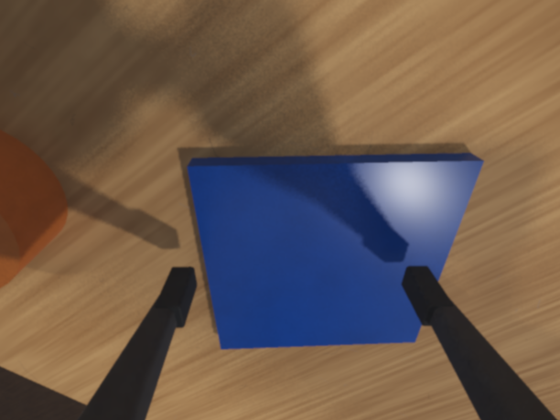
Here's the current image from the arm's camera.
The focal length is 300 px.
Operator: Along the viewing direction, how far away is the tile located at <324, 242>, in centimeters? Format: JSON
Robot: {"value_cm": 11.6}
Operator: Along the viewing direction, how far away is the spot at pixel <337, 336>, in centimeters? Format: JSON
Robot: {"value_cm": 14.8}
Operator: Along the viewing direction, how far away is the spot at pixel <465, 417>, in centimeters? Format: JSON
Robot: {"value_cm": 21.5}
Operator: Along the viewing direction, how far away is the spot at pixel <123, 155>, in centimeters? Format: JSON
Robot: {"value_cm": 10.3}
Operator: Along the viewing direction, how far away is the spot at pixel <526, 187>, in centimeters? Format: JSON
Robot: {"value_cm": 11.5}
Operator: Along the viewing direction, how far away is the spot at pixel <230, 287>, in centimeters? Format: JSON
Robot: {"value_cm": 12.7}
